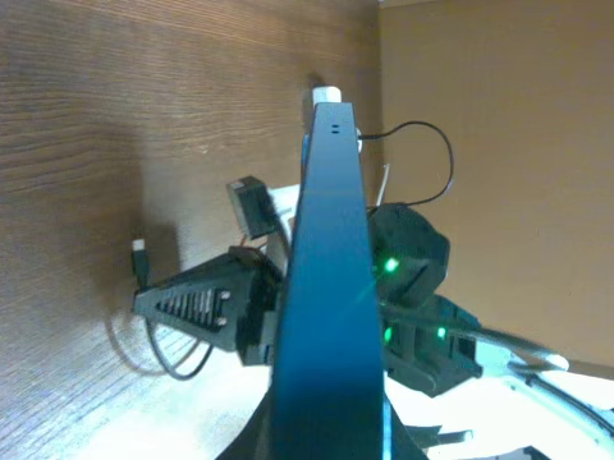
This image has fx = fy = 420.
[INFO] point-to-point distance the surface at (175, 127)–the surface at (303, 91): 26.8 centimetres.
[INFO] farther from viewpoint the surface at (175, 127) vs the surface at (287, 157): The surface at (287, 157).
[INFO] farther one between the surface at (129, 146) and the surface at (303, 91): The surface at (303, 91).
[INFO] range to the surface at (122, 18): 30.7 centimetres.
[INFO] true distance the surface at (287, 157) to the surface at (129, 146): 25.0 centimetres.
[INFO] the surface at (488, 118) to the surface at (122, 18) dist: 76.5 centimetres.
